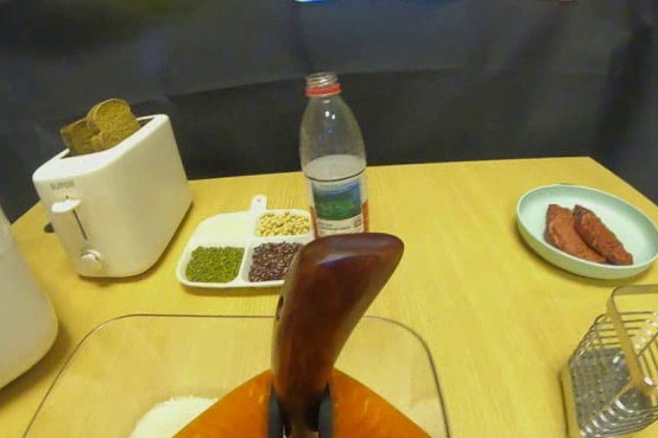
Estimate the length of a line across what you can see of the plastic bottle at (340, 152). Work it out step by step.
Real size ≈ 5.9 cm
Edges: (301, 156), (364, 150)
Size in pixels = √((364 − 301)² + (156 − 150)²) = 63 px
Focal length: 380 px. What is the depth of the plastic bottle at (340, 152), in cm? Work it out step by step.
Depth = focal length × real size / size in pixels = 380 × 5.9 / 63 = 35.6 cm
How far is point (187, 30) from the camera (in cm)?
65.9
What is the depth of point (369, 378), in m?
0.28
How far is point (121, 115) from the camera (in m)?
0.45
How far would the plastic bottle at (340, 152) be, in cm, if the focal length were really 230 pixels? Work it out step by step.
Depth = focal length × real size / size in pixels = 230 × 5.9 / 63 = 21.5 cm
